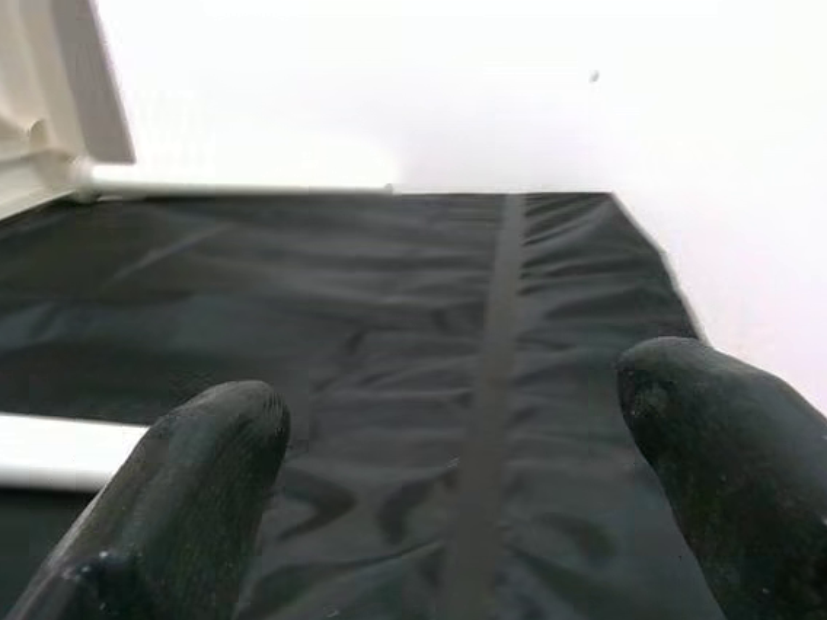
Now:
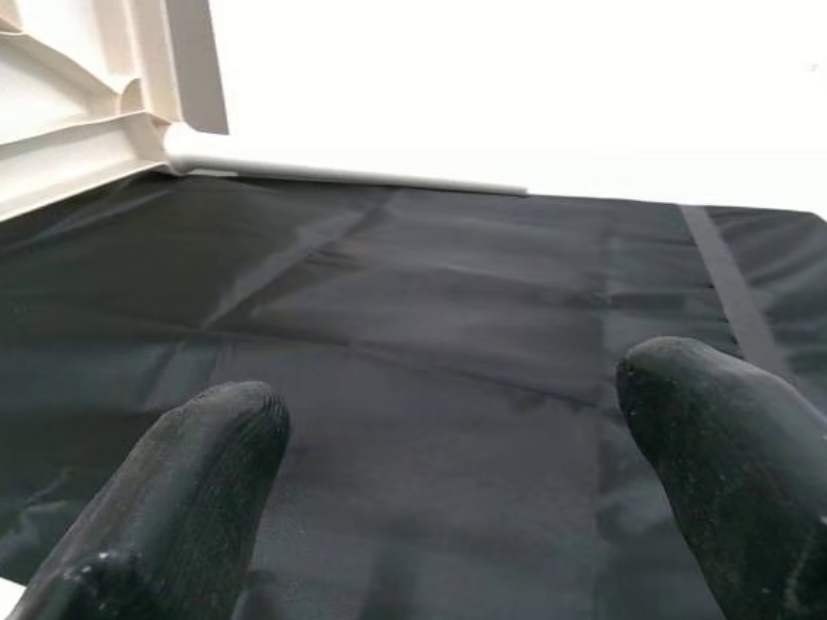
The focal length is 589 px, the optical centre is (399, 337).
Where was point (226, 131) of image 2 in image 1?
[129, 159]
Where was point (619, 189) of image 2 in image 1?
[464, 182]
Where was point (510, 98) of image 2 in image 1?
[363, 113]
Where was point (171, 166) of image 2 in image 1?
[78, 194]
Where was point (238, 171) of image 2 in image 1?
[142, 193]
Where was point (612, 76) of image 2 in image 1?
[441, 89]
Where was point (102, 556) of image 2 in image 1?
on the gripper
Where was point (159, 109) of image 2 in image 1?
[64, 145]
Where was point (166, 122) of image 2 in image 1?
[71, 156]
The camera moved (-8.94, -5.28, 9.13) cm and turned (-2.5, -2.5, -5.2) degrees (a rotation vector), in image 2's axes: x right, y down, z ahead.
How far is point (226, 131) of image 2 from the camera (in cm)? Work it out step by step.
Same point in image 1: (129, 159)
Lens distortion: small
With the camera's turn undone = (129, 159) rotated by (2.5, 2.5, 5.2) degrees = (174, 111)
Disparity in x = 174 - 226 = -52 px
Pixels from centre = 174 - 399 = -225 px
Depth = (focal length * move right - pixels from centre * move ahead) / disparity = (589 * (-8.94) - (-225) * 9.13) / (-52) = (-5265.66 - (-2054.25)) / (-52) = -3211.41 / (-52) = 61.8 cm
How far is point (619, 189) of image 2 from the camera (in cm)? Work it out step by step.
Same point in image 1: (464, 182)
Lens distortion: small
With the camera's turn undone = (464, 182) rotated by (2.5, 2.5, 5.2) degrees = (506, 161)
Disparity in x = 506 - 619 = -113 px
Pixels from centre = 506 - 399 = 107 px
Depth = (focal length * move right - pixels from centre * move ahead) / disparity = (589 * (-8.94) - 107 * 9.13) / (-113) = (-5265.66 - 976.91) / (-113) = -6242.57 / (-113) = 55.2 cm
